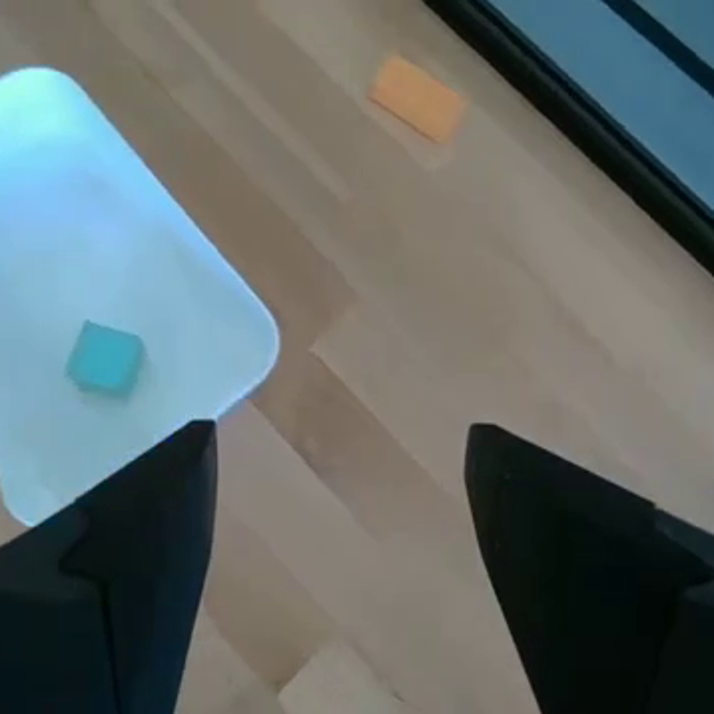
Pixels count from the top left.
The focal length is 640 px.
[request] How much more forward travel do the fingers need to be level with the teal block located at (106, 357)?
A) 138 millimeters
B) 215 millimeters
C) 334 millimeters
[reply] B
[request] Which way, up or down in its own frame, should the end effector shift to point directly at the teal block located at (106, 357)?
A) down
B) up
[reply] A
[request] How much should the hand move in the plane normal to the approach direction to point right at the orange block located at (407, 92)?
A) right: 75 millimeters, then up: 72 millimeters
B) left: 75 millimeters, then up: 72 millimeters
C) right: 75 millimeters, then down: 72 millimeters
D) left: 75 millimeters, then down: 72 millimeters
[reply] A
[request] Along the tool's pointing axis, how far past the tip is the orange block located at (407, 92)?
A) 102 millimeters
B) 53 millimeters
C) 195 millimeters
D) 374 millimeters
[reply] D
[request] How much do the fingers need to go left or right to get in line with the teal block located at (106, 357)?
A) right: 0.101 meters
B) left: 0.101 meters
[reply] B
